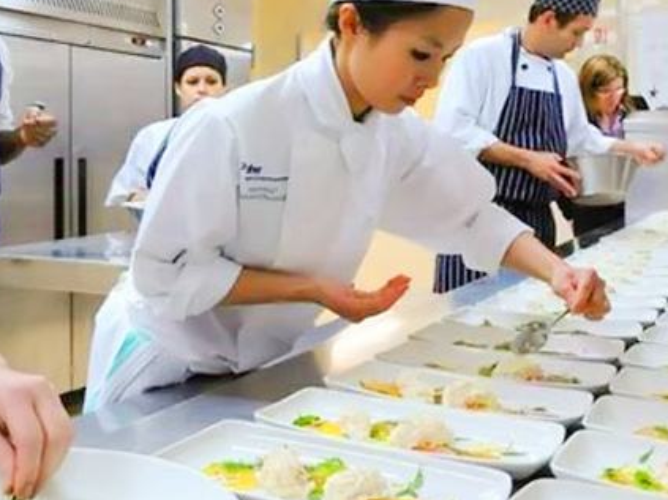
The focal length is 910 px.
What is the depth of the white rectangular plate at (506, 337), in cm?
135.9
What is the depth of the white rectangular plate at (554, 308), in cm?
162.4
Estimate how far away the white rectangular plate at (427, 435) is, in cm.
94.3
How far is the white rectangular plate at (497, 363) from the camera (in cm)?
122.9
